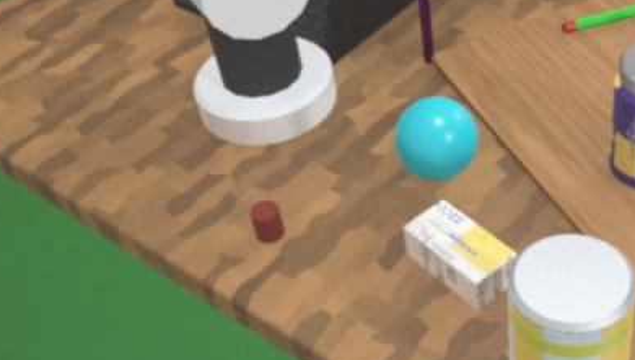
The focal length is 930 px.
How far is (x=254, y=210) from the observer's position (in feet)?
2.378

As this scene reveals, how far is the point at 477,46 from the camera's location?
867 mm

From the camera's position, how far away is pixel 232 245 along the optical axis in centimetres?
73.8

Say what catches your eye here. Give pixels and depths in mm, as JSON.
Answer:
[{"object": "box", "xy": [459, 254], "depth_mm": 650}]

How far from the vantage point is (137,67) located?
934 millimetres
